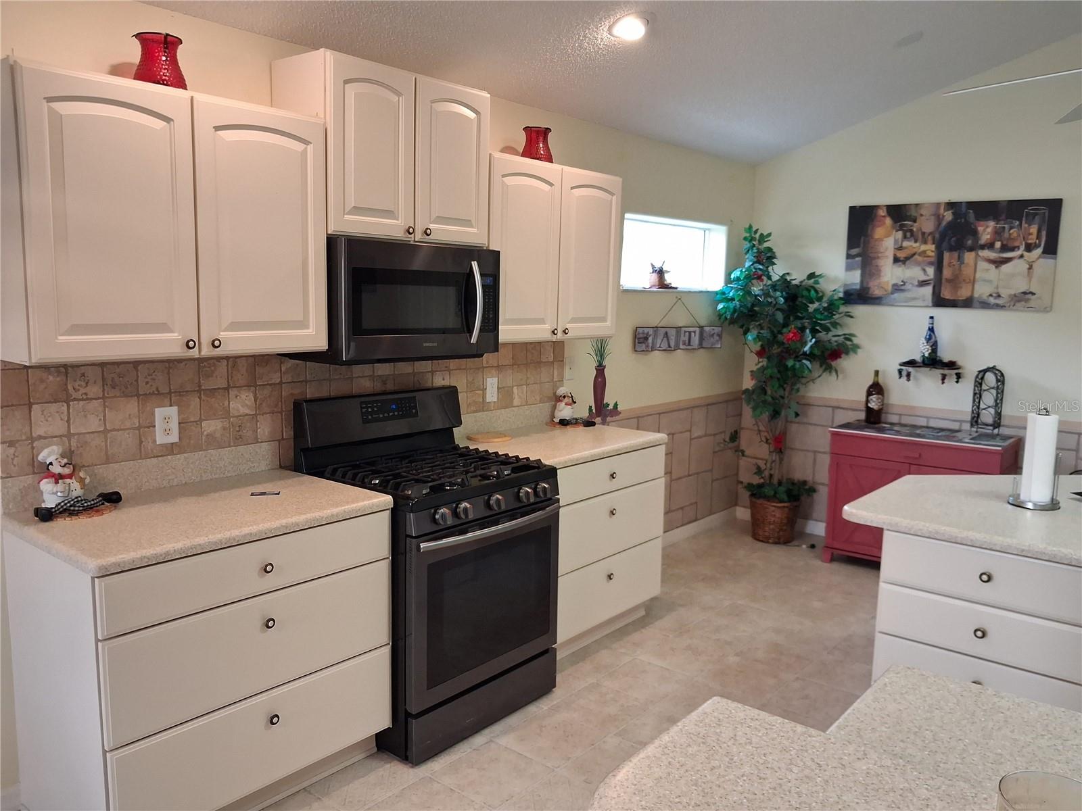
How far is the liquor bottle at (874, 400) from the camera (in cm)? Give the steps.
Edges: (876, 369), (873, 424)
True size: about 34.2 cm
Apparent size = sqrt((876 - 873)^2 + (424 - 369)^2) = 55 px
Focal length: about 840 px
Distance = focal length * true size / apparent size = 840 * 34.2 / 55 = 522.3 cm
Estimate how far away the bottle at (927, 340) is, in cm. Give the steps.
Edges: (929, 315), (929, 365)
True size: about 29.0 cm
Apparent size = 365 - 315 = 50 px
Distance = focal length * true size / apparent size = 840 * 29.0 / 50 = 487.2 cm
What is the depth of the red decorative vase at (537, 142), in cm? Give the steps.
Edges: (537, 126), (537, 160)
True size: about 15.3 cm
Apparent size = 160 - 126 = 34 px
Distance = focal length * true size / apparent size = 840 * 15.3 / 34 = 378.0 cm
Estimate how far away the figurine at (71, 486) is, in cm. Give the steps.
Edges: (41, 493), (121, 493)
True size: about 23.4 cm
Apparent size = 121 - 41 = 80 px
Distance = focal length * true size / apparent size = 840 * 23.4 / 80 = 245.7 cm
